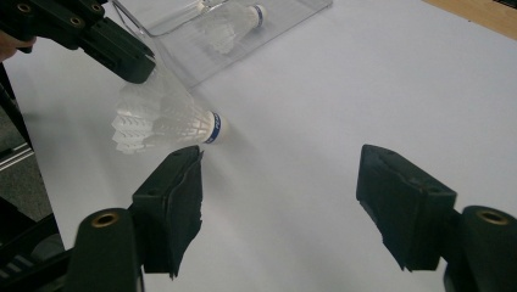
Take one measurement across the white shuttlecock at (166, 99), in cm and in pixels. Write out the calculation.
Physical size ≈ 5.5 cm
Edges: (162, 65), (172, 144)
Apparent size = √((172 - 162)² + (144 - 65)²) = 80 px
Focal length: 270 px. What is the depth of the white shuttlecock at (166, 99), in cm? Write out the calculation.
Depth = focal length × physical size / apparent size = 270 × 5.5 / 80 = 18.6 cm
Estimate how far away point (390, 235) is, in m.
0.08
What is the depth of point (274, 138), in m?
0.26
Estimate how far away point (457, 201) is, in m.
0.21
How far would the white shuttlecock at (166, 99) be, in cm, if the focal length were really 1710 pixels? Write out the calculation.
Depth = focal length × physical size / apparent size = 1710 × 5.5 / 80 = 117.6 cm
